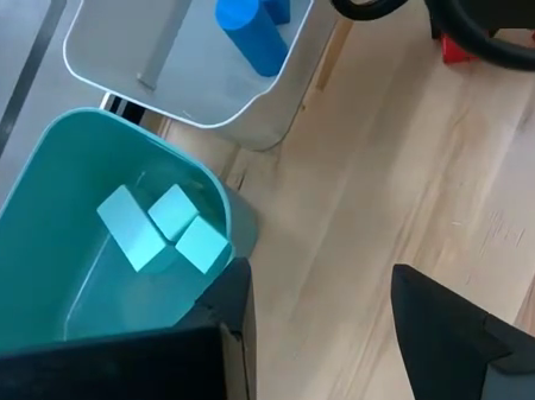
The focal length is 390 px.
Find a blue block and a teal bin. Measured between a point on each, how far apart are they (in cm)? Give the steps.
Blue block: pixel (253, 29), depth ≈ 23.9 cm
Teal bin: pixel (25, 273), depth ≈ 26.8 cm
Difference in the image plane ≈ 22.8 cm
Depth difference = 26.8 − 23.9 = 2.9 cm
Distance = √(difference in the image plane² + depth difference²) = √(22.8² + 2.9²) = 23.0 cm
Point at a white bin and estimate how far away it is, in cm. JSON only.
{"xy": [175, 82], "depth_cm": 30.7}
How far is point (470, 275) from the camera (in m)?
0.24
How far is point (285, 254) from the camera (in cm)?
27.5
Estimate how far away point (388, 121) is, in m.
0.27
